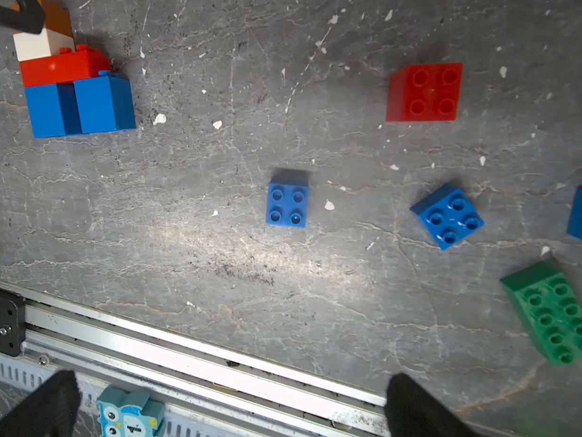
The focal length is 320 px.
Work out whether point column 227, row 149 or point column 305, row 396 is the more distant one. Reply in plain English.
Answer:
That would be point column 305, row 396.
What's the depth of the red square @ column 425, row 90 in this frame (millimetres)? Roughly is fine. Reply in plain English.
Answer:
I'd say 212 mm.
I'd like to know the distance between the red square @ column 425, row 90 and the long green brick @ column 550, row 313. Report lengths in millimetres. Roughly is fine. Reply in plain English.
Answer:
~176 mm
Range to the long green brick @ column 550, row 313 (millimetres)? Roughly is fine. Reply in plain English.
Answer:
It's about 263 mm away.
Say the depth of point column 148, row 96. Report lengths in millimetres. Roughly is fine. Reply in plain English.
Answer:
251 mm from the camera.
